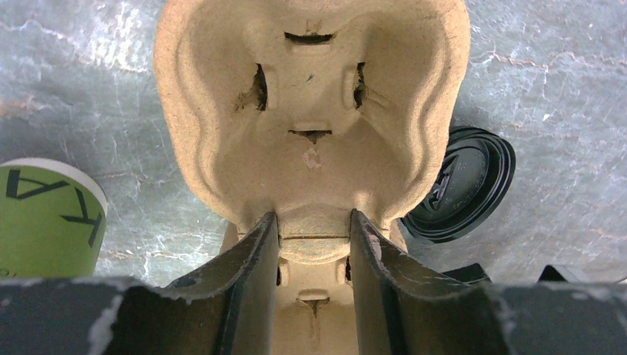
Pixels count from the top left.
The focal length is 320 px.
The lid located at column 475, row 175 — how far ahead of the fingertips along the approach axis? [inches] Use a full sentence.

The approach-axis offset between the TCP and the lid located at column 475, row 175 is 3.1 inches.

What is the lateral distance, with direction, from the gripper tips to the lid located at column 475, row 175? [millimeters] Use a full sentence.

Lining my fingers up with the lid located at column 475, row 175 takes a sideways move of 125 millimeters to the right.

